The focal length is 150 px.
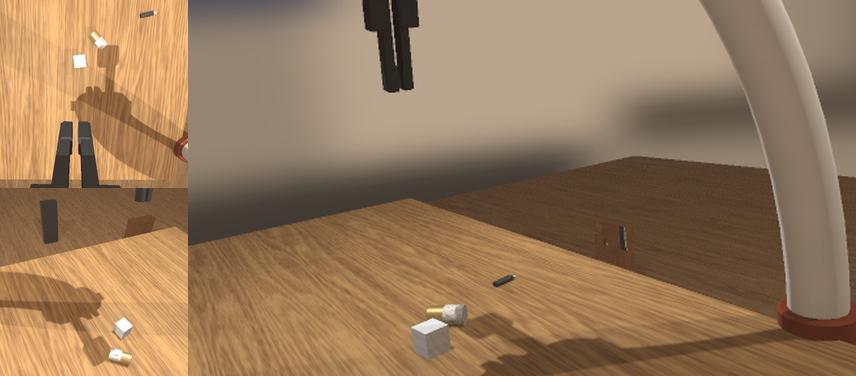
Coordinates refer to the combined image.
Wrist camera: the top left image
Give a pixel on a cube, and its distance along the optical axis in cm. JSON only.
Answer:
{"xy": [79, 61], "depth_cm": 40.9}

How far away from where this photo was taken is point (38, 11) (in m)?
0.397

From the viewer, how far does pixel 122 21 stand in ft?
1.448

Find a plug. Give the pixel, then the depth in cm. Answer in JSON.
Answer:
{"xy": [147, 14], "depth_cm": 44.1}

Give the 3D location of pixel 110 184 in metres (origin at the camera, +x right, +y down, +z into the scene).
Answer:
(0.144, 0.881, 1.521)

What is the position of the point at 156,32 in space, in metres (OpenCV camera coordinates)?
(0.174, -0.175, 0.464)

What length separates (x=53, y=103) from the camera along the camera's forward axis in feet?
1.483

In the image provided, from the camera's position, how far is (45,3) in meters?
0.396

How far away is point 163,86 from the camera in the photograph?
50.0cm

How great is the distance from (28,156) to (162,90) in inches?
18.58

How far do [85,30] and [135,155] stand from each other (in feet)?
1.407

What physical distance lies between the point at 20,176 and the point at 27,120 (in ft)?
0.658

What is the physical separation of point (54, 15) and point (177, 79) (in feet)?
1.347

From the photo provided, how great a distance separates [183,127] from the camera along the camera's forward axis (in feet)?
1.770

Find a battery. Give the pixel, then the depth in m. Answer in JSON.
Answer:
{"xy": [97, 40], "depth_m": 0.414}

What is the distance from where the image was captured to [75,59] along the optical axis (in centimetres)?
40.7

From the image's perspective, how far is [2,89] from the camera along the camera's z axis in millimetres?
418
